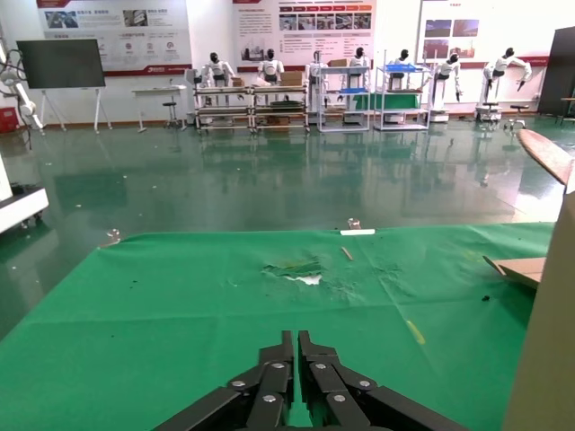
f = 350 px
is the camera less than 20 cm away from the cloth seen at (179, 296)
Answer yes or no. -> no
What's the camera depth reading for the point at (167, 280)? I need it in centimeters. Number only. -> 60
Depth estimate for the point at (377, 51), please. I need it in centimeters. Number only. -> 521
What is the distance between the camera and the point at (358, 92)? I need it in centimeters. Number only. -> 492
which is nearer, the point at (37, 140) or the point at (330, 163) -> point at (330, 163)
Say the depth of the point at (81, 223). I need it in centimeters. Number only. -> 238
